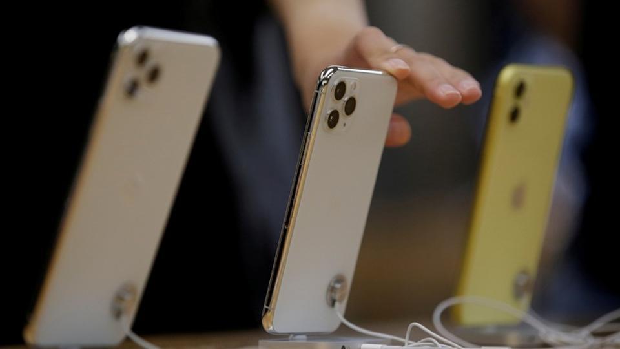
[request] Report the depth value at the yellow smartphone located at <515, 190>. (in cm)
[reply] around 86.5 centimetres
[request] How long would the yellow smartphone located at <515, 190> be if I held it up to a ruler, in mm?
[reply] around 157 millimetres
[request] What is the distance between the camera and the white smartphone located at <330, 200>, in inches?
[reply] around 27.7 inches
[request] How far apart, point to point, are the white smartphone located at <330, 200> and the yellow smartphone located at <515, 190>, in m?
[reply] around 0.197 metres
